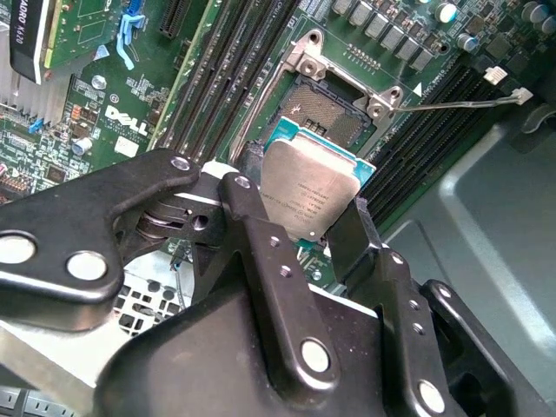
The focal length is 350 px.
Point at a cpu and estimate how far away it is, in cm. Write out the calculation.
Pixel: (306, 194)
Endpoints: (262, 161), (345, 208)
Apparent size = √((345 - 262)² + (208 - 161)²) = 95 px
Actual size ≈ 4.1 cm
Depth = focal length · actual size / apparent size = 350 · 4.1 / 95 = 15.1 cm
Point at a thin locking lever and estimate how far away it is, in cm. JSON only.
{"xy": [460, 103], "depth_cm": 18.5}
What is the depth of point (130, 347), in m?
0.06
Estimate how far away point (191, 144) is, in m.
0.21
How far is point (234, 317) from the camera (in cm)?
6.8
